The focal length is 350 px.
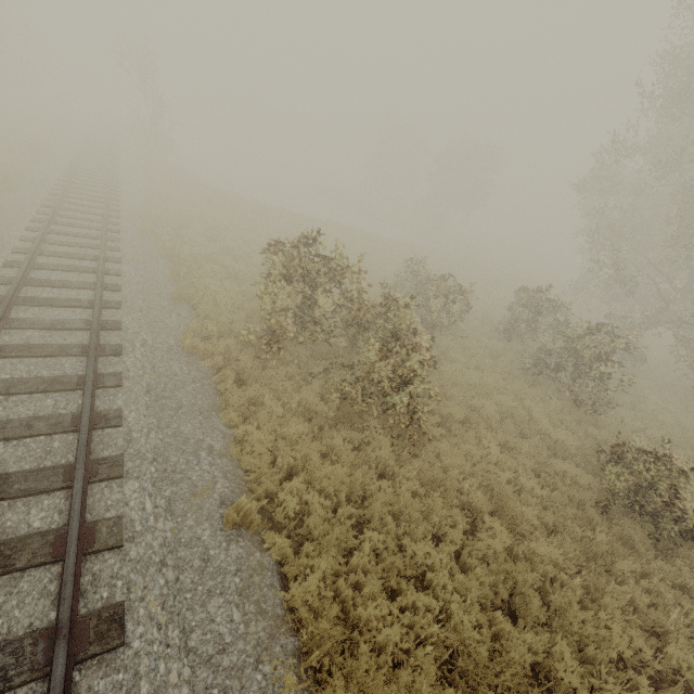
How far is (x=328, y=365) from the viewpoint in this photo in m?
9.50

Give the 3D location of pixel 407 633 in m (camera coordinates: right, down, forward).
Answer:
(0.84, 4.03, 4.87)

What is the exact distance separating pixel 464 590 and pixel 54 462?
6.31 metres

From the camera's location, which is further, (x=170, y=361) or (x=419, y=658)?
(x=170, y=361)

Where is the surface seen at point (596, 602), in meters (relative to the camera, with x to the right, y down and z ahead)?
(4.31, 4.40, 5.98)

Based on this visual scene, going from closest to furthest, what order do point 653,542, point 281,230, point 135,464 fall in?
1. point 135,464
2. point 653,542
3. point 281,230

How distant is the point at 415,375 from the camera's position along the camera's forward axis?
7.82m

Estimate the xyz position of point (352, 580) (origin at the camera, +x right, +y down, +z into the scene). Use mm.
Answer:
(86, 3380, 5020)

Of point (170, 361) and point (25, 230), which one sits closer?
point (170, 361)

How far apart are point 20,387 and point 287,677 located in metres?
5.85

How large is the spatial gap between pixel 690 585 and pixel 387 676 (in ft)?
20.6

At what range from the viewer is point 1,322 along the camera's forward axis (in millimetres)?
6828

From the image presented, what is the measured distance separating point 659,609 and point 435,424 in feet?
16.7

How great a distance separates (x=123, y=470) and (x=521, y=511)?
280 inches

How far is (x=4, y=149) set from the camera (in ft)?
65.0

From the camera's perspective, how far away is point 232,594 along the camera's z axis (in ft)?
13.8

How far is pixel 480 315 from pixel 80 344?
53.1 ft

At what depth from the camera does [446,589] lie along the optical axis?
5379 mm

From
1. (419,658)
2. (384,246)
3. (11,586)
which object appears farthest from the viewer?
(384,246)

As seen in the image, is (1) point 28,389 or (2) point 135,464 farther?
(1) point 28,389

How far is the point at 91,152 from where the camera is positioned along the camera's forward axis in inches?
967
